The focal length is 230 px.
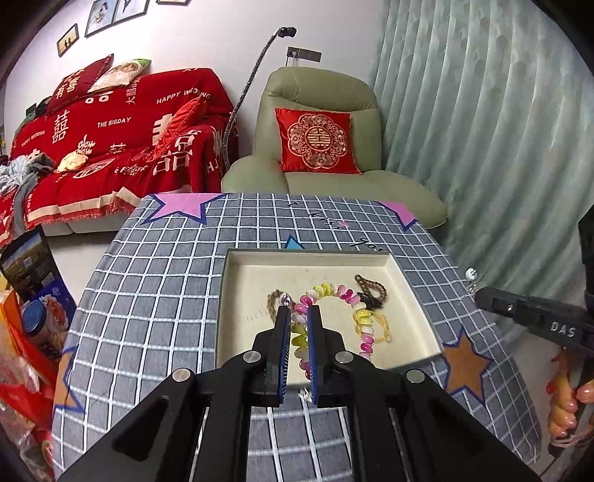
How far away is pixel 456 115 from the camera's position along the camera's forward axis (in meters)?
0.750

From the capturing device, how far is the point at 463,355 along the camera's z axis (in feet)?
0.928

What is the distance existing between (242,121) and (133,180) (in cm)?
94.6

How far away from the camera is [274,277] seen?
36.0 cm

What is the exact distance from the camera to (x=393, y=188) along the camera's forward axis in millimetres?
1005

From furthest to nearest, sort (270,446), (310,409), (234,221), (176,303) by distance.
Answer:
(234,221) > (176,303) > (310,409) > (270,446)

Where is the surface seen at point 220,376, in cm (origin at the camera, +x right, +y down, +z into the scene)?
(-2.7, 4.2, 6.7)

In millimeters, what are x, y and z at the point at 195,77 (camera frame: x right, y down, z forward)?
(-687, -1159, 1054)

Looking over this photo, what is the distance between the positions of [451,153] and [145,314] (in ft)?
4.124

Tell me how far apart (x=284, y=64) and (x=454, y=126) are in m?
1.237

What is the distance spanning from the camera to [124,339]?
0.227 metres

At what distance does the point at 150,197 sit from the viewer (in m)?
0.501

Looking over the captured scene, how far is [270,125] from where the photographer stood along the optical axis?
1.098 metres

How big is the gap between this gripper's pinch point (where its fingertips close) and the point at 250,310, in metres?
0.193

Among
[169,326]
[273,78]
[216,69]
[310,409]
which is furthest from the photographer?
[216,69]

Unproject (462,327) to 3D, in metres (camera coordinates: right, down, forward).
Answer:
(0.299, 0.136, 0.329)

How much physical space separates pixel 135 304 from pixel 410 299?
17.02 inches

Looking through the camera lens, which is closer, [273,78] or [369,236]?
[369,236]

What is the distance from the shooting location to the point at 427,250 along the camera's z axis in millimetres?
504

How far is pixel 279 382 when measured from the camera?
7.1cm

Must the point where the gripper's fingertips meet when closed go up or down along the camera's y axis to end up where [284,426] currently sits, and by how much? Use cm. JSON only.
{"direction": "down", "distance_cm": 15.1}

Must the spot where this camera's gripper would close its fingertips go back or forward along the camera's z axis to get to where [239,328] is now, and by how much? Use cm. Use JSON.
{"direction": "forward", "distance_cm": 15.0}

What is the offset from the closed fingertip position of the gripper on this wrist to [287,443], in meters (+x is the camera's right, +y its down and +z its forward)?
(-0.013, 0.165, 0.049)

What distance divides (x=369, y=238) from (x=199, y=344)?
0.399 m

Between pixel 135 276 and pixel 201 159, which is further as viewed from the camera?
pixel 201 159

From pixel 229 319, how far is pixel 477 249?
0.948 m
